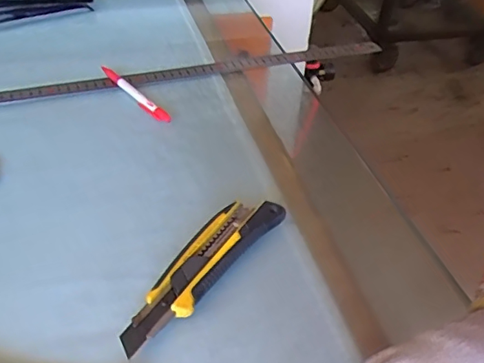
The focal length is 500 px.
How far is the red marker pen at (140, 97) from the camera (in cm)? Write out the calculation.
Edges: (101, 68), (170, 121)
Actual size across the line of sight ≈ 9.7 cm
Apparent size = √((170 − 101)² + (121 − 68)²) = 87 px
Depth = focal length × actual size / apparent size = 500 × 9.7 / 87 = 55.7 cm
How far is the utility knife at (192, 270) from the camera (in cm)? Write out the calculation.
Edges: (268, 200), (123, 349)
Actual size across the line of sight ≈ 15.5 cm
Apparent size = √((268 − 123)² + (349 − 200)²) = 208 px
Depth = focal length × actual size / apparent size = 500 × 15.5 / 208 = 37.3 cm
